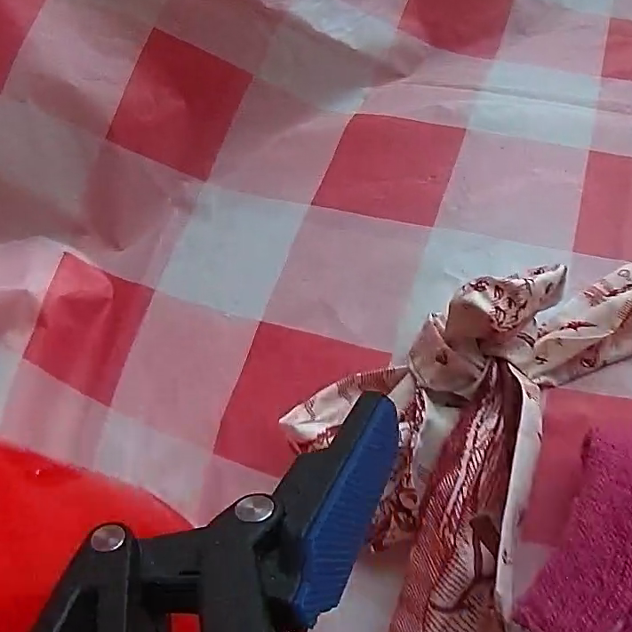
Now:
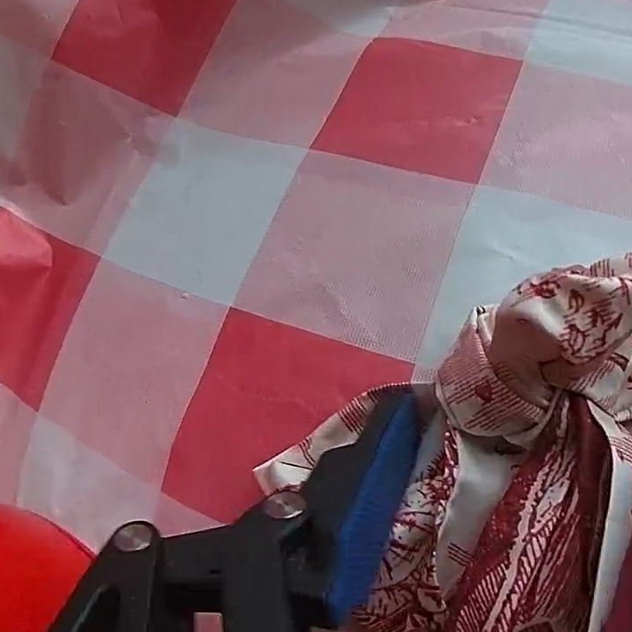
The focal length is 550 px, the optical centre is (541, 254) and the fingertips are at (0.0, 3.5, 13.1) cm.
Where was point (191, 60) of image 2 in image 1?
[214, 137]
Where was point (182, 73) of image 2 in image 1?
[208, 148]
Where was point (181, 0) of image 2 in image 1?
[203, 90]
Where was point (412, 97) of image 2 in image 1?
[384, 161]
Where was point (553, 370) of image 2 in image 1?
[486, 344]
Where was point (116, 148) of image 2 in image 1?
[160, 206]
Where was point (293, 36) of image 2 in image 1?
[292, 117]
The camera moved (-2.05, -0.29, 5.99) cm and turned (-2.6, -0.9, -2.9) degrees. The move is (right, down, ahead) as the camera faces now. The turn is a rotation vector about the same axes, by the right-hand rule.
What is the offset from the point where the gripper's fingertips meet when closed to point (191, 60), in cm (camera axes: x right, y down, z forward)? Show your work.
In image 1: (214, 137)
Lens distortion: too large to triangulate
Depth by eye ≈ 15.5 cm
Right of the camera ≈ -12.3 cm
Down from the camera ≈ -6.8 cm
From the fingertips = (right, down, depth) − fingertips = (-12.3, -6.8, 15.5) − (0.0, 3.5, 13.1) = (-12.3, -10.3, 2.4) cm
If I closed now, would that point be between the fingertips? no
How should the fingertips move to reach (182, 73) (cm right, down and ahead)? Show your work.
In image 1: (208, 148)
Lens distortion: too large to triangulate
Depth by eye ≈ 15.5 cm
Right of the camera ≈ -12.6 cm
Down from the camera ≈ -6.4 cm
From the fingertips = (right, down, depth) − fingertips = (-12.6, -6.4, 15.5) − (0.0, 3.5, 13.1) = (-12.6, -9.9, 2.4) cm
If I closed now, would that point be between the fingertips? no
